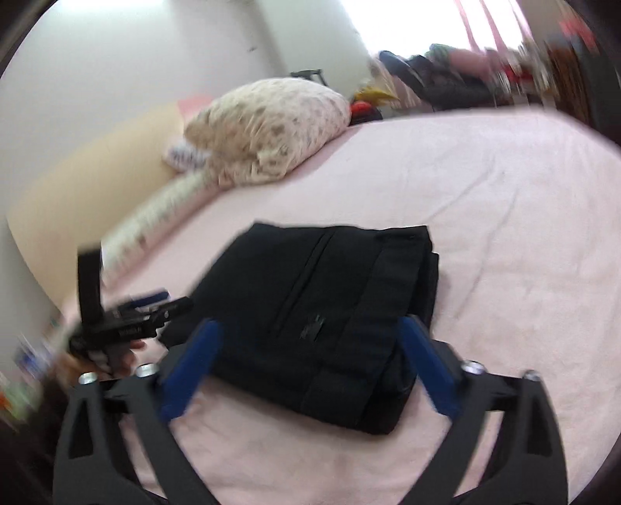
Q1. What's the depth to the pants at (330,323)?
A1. Approx. 7.7 in

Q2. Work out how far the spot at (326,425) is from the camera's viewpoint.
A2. Approx. 6.2 in

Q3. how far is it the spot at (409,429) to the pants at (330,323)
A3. Approx. 4.4 in

